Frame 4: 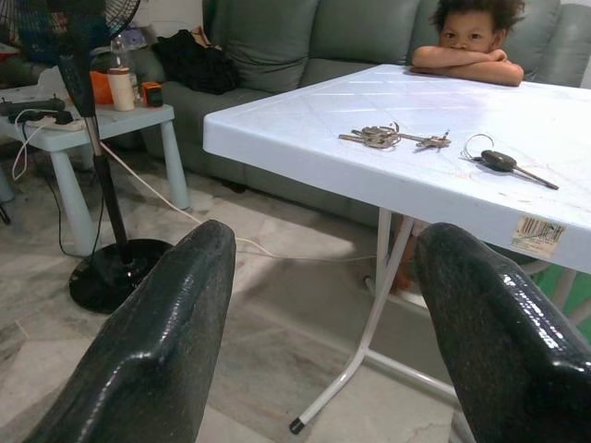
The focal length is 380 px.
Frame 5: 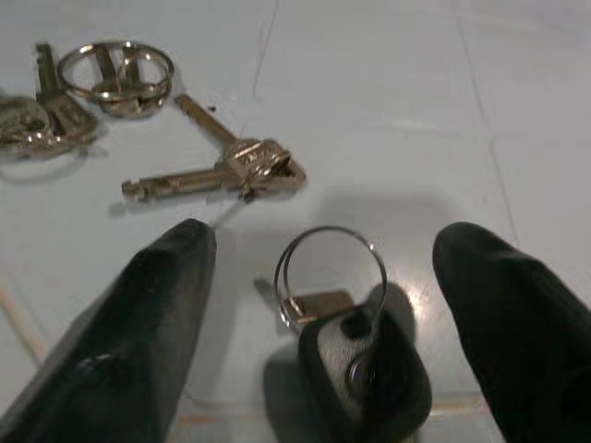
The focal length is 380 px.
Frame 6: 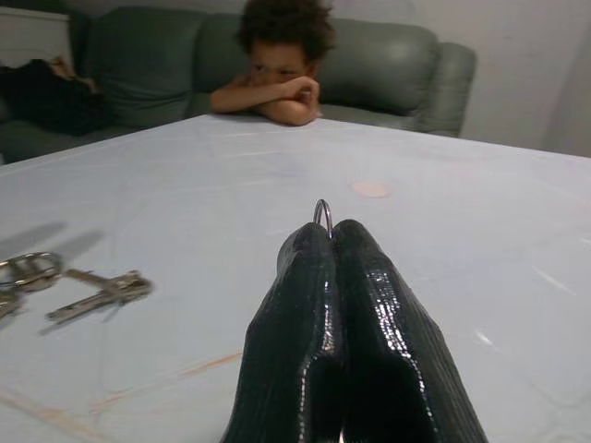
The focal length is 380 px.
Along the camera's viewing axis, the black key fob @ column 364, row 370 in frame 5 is 9.0 cm out.
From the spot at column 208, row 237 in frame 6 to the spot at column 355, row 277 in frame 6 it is 25.6 cm.
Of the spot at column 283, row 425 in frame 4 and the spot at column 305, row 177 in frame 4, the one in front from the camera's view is the spot at column 305, row 177 in frame 4.
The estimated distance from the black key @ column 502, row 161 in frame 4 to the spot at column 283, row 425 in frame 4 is 77.5 cm.
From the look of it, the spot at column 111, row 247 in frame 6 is 28.2 cm from the camera.
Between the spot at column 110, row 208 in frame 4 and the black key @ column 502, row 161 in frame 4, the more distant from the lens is the spot at column 110, row 208 in frame 4.
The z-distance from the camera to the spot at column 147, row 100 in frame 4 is 142.8 cm.
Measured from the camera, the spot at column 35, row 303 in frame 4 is 115.7 cm away.
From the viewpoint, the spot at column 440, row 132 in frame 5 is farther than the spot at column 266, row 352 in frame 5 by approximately 6.6 cm.
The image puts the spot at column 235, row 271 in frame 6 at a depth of 27.1 cm.
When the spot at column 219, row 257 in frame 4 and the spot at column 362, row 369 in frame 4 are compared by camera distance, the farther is the spot at column 362, row 369 in frame 4.
